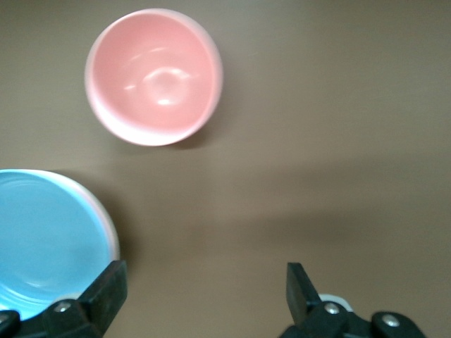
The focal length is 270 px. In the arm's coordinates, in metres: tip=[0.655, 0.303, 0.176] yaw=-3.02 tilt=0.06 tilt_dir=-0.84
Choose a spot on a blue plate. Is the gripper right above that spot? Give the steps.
Blue plate: pixel (42, 239)
Going straight down, the gripper lands at: (222, 208)
Gap right in the image ≈ -0.227 m
Gap up in the image ≈ -0.036 m
Image right, in the arm's axes = (cos(yaw), sin(yaw)) = (cos(-3.02), sin(-3.02)) = (-0.993, -0.121)
Image up, in the arm's axes = (-sin(yaw), cos(yaw)) = (0.121, -0.993)
Move = gap right · image right + gap up · image up = -0.227 · (-0.993, -0.121) + (-0.036) · (0.121, -0.993) = (0.221, 0.063) m
Target = tip + move = (0.655, 0.303) + (0.221, 0.063) = (0.876, 0.366) m
Length of the move = √(0.221² + 0.063²) = 0.230 m
Lined up (within 0.02 m)? 0.230 ≥ 0.02, so no
